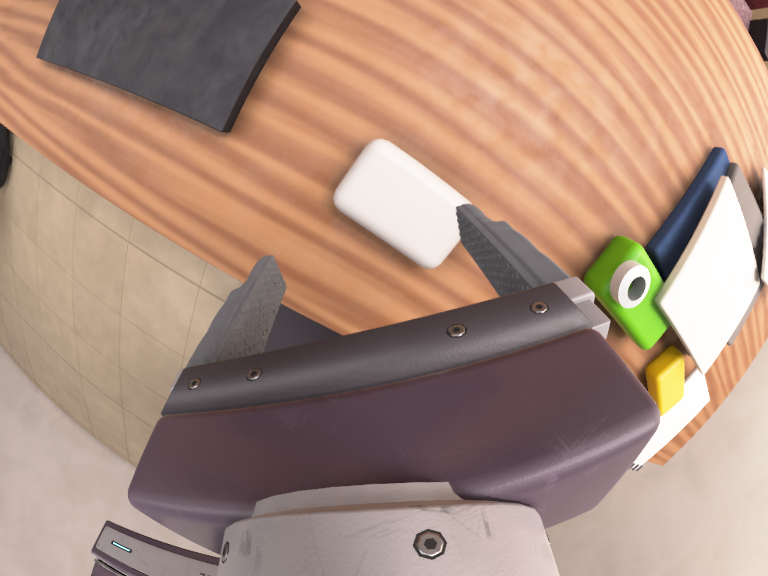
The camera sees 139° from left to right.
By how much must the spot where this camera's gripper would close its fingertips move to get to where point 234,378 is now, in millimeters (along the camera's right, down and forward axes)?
(-28, 47, -111)

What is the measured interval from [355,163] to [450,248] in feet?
0.436

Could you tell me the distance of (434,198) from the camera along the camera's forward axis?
304 millimetres

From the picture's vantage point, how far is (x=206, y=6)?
216mm

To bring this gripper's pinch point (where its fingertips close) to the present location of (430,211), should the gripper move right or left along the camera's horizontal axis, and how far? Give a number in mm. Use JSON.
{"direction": "right", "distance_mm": 57}

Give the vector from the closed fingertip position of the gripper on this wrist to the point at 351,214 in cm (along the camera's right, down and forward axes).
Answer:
(-2.3, -5.1, 13.1)

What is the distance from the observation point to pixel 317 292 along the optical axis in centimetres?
38.4

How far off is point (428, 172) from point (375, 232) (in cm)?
8.3

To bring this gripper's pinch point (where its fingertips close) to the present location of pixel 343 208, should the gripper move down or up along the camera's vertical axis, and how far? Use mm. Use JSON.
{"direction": "up", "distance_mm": 57}

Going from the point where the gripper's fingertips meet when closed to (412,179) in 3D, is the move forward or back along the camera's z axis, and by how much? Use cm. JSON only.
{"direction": "forward", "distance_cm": 11.2}

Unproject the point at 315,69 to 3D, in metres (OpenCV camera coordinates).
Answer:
(-0.074, -0.235, 0.277)

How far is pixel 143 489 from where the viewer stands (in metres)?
0.044

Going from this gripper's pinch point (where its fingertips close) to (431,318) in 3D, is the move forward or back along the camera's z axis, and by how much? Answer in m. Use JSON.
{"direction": "back", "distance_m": 0.109}

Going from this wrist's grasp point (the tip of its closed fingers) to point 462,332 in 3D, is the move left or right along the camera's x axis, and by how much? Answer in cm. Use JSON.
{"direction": "right", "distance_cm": 2.7}

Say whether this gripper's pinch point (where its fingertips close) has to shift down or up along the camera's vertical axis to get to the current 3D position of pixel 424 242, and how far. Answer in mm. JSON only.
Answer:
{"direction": "up", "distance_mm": 23}

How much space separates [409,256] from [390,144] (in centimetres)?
11.9

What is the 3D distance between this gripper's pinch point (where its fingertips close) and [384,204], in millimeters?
137

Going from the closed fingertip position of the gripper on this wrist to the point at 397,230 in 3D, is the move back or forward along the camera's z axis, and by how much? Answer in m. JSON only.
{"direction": "forward", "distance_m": 0.134}

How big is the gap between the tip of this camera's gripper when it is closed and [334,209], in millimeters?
177

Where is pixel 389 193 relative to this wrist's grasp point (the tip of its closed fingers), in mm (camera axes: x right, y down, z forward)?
(16, -69, 118)
